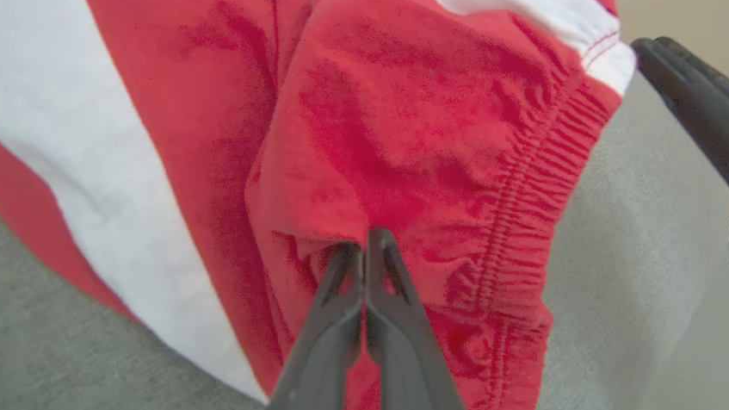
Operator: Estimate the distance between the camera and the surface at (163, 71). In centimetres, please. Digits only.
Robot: 17
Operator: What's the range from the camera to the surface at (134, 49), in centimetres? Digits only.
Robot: 16
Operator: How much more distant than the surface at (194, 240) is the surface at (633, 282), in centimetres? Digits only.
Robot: 12
